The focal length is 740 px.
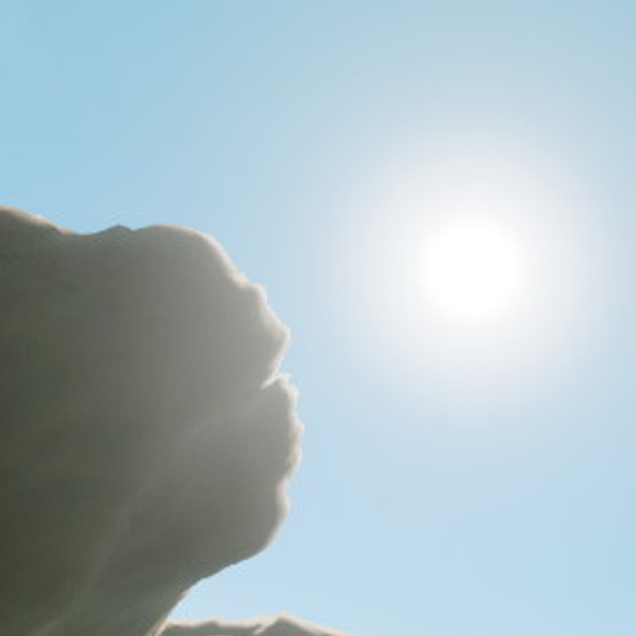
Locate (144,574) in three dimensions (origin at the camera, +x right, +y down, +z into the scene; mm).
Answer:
(-5495, 8085, 23708)

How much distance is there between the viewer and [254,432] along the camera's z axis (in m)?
28.2

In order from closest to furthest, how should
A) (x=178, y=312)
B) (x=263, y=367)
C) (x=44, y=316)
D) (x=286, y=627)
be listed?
(x=44, y=316)
(x=178, y=312)
(x=263, y=367)
(x=286, y=627)

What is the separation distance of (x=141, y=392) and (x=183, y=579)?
8.96 meters

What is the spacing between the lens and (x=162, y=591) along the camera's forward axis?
25.2 m

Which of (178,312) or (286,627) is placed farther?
(286,627)

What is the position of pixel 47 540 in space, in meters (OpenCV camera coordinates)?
(-6.15, 5.04, 17.04)

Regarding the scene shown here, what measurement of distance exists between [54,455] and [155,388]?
305 centimetres

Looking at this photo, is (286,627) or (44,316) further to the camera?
(286,627)

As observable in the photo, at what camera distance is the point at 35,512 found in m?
16.7

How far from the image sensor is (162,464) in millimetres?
21927

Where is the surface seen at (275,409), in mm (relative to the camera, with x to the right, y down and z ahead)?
(-1716, 3626, 29747)

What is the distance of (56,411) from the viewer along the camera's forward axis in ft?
58.0

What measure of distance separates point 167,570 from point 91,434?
804 centimetres

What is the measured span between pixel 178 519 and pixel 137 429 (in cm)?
603

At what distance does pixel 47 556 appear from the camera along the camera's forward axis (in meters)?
17.1

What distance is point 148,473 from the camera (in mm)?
21705

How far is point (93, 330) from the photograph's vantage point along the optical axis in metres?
18.1

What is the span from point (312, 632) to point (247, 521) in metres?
27.4

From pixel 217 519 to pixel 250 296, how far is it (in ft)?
24.6

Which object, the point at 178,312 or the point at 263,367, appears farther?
the point at 263,367

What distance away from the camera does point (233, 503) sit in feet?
81.7

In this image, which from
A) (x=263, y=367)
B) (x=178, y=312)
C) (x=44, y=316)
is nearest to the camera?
(x=44, y=316)
